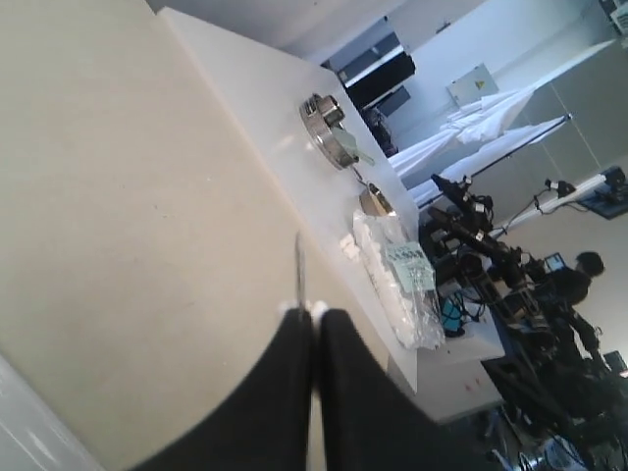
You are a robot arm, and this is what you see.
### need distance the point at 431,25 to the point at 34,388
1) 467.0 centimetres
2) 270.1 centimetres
1) 467.0 centimetres

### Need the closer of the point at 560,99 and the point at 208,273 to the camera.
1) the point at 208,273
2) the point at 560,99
1) the point at 208,273

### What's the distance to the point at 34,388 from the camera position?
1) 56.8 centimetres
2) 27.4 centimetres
2) 27.4 centimetres

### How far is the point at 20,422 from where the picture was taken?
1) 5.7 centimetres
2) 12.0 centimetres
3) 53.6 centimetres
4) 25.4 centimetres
4) 25.4 centimetres

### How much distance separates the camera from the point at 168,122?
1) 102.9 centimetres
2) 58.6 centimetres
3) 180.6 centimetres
2) 58.6 centimetres

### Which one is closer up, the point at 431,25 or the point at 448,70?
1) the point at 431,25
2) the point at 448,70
1) the point at 431,25

